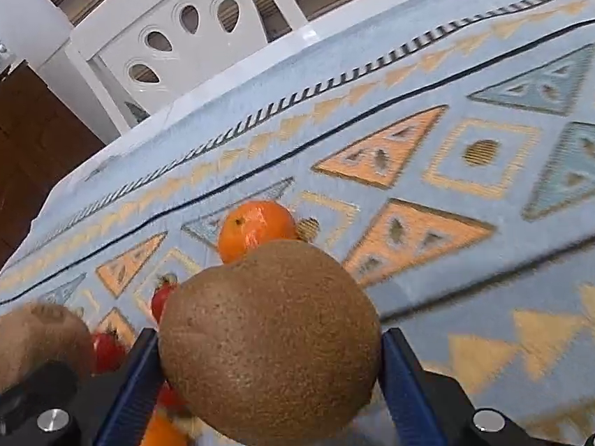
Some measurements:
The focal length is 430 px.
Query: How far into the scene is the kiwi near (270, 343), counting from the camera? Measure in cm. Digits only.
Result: 9.3
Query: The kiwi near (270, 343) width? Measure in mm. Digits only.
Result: 54
